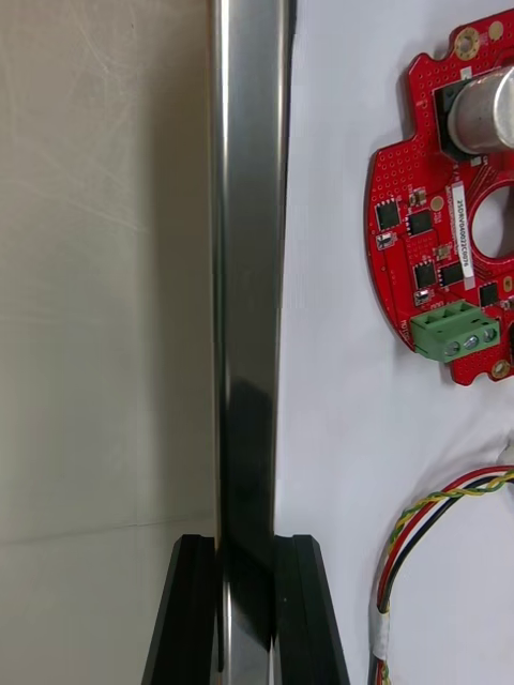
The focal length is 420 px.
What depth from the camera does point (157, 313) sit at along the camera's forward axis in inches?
4.76

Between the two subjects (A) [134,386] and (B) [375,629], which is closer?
(A) [134,386]

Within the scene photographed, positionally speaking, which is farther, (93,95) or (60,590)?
(60,590)

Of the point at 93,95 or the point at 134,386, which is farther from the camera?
the point at 134,386

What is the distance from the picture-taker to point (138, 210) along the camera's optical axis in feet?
0.367

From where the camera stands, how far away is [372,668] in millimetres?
188

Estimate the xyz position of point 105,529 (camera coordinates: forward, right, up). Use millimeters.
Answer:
(137, -46, -61)

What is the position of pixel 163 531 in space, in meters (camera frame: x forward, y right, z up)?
(0.142, -0.028, -0.064)

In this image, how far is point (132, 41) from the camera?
10.1 centimetres

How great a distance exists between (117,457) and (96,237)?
66 millimetres

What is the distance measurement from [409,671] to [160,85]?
0.257m

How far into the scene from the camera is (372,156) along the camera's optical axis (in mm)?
125

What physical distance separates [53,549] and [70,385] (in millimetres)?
57

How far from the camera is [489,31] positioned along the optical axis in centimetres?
11.9

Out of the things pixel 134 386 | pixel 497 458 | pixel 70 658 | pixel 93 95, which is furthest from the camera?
pixel 497 458

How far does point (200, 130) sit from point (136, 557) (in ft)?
0.443

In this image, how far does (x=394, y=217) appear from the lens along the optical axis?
0.130 metres

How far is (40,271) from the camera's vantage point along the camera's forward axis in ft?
0.364

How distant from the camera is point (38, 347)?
116 mm

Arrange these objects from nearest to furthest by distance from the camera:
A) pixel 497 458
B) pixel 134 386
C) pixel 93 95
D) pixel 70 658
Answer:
pixel 93 95
pixel 134 386
pixel 70 658
pixel 497 458

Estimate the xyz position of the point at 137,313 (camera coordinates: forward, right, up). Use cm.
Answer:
(12.0, -3.1, 0.8)

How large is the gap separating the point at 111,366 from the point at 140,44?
8.3 centimetres

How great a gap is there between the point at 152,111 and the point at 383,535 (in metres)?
0.168
